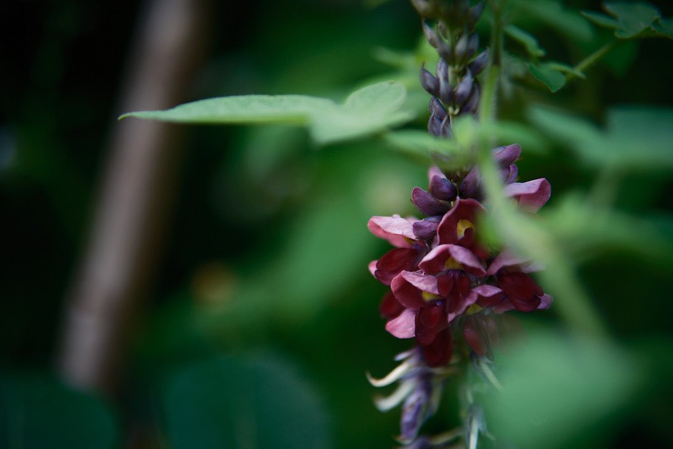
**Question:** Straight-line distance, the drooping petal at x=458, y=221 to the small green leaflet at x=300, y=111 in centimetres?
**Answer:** 4.8 centimetres

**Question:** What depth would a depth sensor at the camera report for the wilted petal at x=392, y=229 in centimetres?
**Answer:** 20.7 centimetres

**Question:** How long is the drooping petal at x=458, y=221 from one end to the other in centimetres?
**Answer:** 1.4 centimetres

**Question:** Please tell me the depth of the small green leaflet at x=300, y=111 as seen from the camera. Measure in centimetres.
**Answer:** 19.7 centimetres

